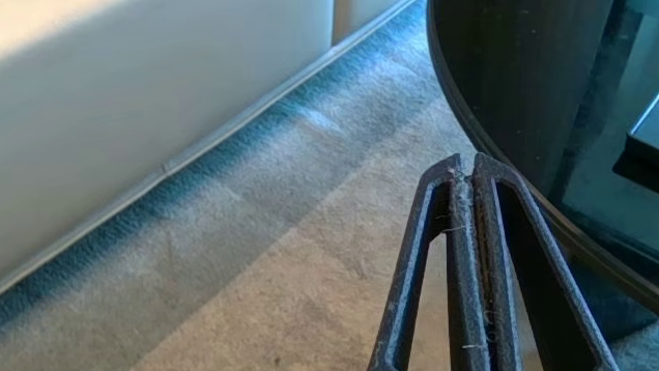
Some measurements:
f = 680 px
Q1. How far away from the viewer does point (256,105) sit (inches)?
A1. 42.9 in

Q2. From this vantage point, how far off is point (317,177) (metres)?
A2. 1.167 m

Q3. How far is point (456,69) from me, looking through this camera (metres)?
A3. 0.625 m

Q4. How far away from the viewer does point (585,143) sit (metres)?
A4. 0.552 m

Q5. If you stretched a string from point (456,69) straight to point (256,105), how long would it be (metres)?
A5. 0.519 m

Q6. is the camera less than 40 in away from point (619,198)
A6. yes

